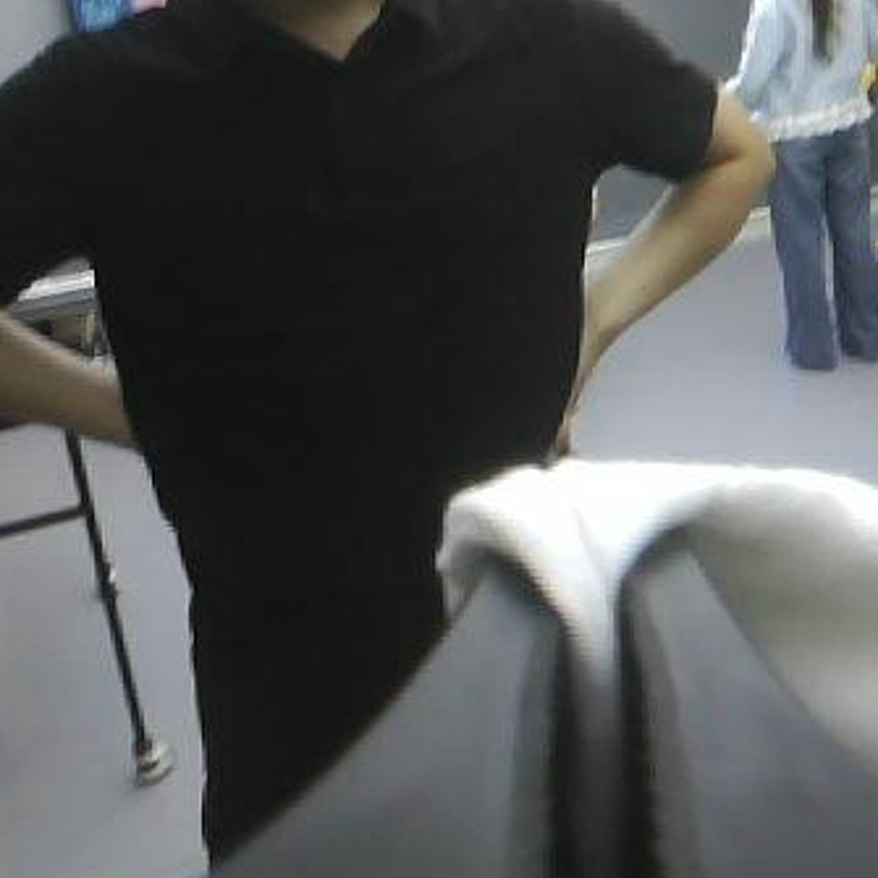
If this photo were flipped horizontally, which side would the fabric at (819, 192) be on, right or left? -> Left
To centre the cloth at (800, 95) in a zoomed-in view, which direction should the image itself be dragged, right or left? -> Left
